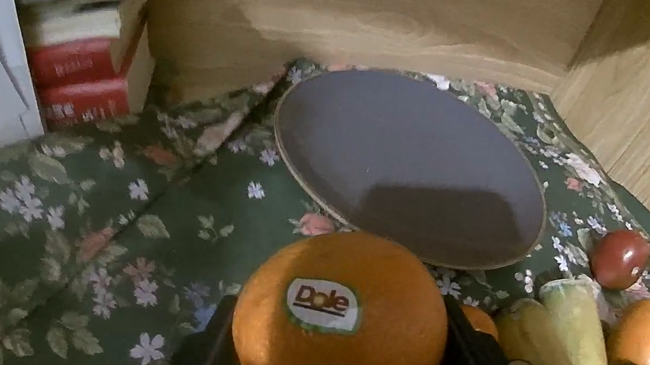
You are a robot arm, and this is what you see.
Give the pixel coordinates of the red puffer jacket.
No red puffer jacket in view, so I can't say.
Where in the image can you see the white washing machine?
I can't spot any white washing machine.
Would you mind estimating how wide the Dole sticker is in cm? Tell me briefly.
I'd estimate 1.9 cm.
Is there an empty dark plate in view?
yes
